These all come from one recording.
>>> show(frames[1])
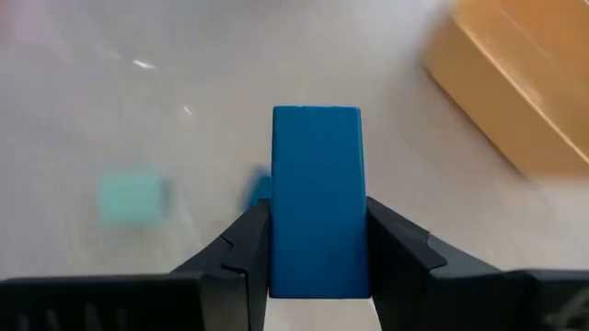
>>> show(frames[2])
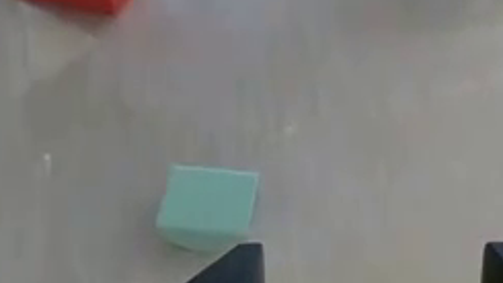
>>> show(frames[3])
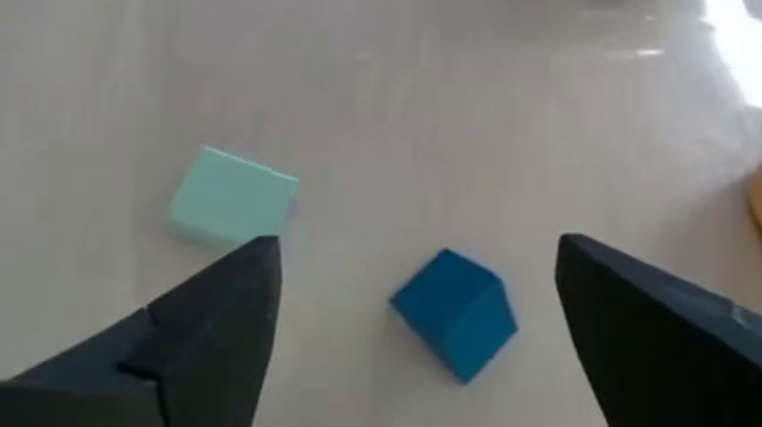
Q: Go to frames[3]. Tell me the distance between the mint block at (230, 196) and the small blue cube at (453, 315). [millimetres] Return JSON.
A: {"estimate_mm": 87}
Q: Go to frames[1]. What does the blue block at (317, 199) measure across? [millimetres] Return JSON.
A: {"estimate_mm": 28}
